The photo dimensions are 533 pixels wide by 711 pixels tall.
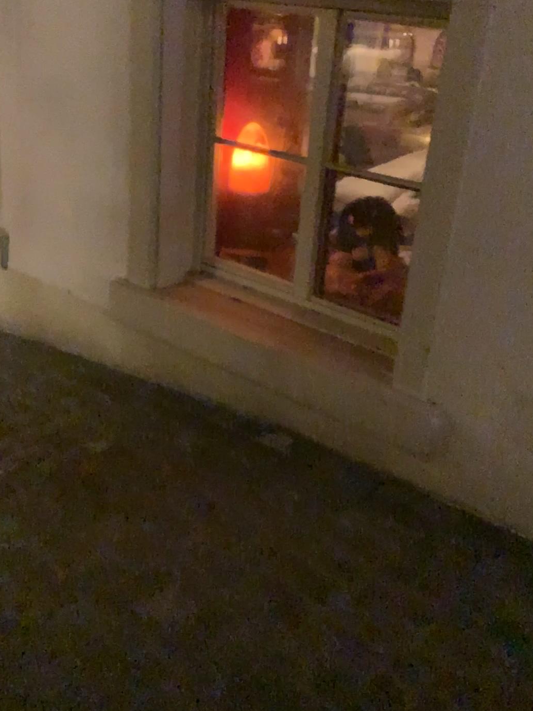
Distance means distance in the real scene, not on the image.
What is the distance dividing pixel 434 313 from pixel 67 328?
1.67 meters

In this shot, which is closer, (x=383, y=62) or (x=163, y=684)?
(x=163, y=684)

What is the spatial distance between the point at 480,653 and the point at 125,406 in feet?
4.90

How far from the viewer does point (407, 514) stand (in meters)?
2.28

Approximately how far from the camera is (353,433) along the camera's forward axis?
2.47 meters

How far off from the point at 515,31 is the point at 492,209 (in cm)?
41

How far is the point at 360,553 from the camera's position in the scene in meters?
2.12

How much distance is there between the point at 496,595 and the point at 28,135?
2.37 meters

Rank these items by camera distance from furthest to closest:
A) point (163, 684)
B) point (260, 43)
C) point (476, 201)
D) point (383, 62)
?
point (260, 43), point (383, 62), point (476, 201), point (163, 684)

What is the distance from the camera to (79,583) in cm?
198

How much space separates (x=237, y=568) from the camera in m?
2.06

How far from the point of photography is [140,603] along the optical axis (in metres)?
1.93

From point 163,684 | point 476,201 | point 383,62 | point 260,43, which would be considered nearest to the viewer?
point 163,684

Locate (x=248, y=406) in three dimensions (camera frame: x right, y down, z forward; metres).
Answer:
(-0.06, 0.17, 2.75)

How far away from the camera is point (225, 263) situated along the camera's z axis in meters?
3.06

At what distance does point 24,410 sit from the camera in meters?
2.83

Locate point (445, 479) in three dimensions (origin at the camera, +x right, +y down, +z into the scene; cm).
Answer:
(50, 35, 233)

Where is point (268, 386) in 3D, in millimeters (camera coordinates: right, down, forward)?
(5, 100, 2650)

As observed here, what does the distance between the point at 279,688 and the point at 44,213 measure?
2175 mm

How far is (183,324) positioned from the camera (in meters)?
2.81

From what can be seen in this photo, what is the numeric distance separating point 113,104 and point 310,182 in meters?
0.76

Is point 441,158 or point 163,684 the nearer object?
point 163,684
